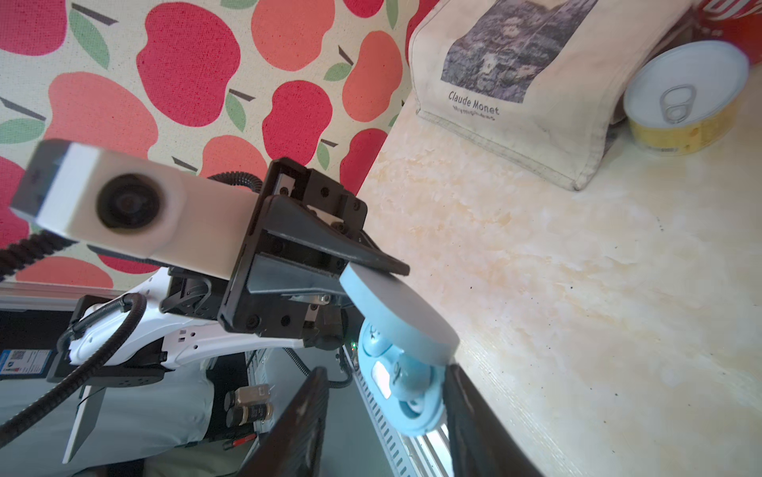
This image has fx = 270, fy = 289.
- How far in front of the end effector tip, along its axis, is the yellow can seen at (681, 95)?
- Approximately 20.2 cm
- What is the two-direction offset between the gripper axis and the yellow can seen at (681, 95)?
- 26.5 cm right, 8.2 cm up
